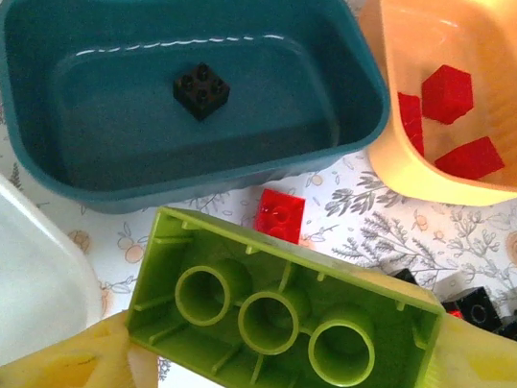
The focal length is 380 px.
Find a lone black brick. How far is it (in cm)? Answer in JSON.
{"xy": [201, 90], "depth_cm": 28.3}
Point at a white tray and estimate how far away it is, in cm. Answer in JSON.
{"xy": [11, 275], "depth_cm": 22.9}
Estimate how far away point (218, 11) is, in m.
0.302
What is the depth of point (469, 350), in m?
0.071
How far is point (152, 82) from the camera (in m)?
0.300
